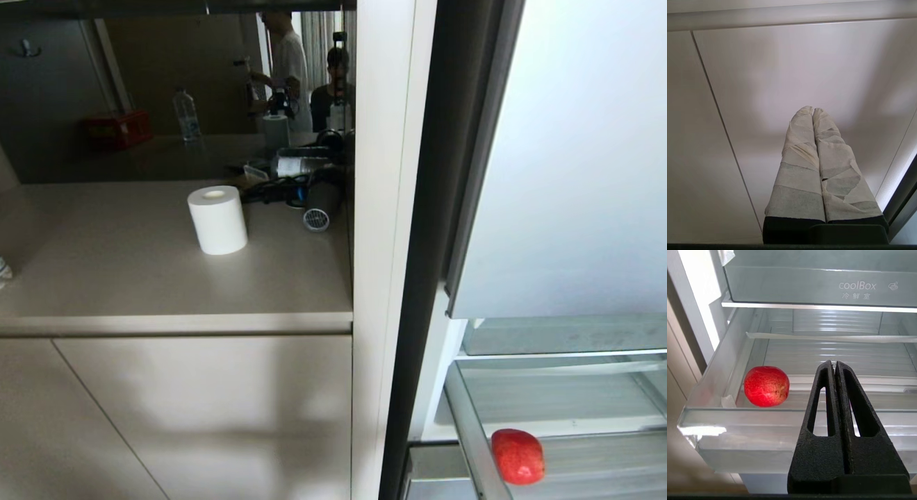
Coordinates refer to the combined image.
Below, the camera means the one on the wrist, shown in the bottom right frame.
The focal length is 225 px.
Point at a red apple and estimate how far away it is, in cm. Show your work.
Pixel: (766, 386)
Edge pixels: (743, 386), (789, 386)
Apparent size = 789 - 743 = 46 px
Physical size ~ 9.0 cm
Depth = focal length * physical size / apparent size = 225 * 9.0 / 46 = 44.0 cm
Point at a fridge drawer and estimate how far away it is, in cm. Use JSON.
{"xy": [777, 430], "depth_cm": 30.3}
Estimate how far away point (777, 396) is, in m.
0.440
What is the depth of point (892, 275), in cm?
42.2
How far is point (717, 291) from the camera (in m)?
0.424
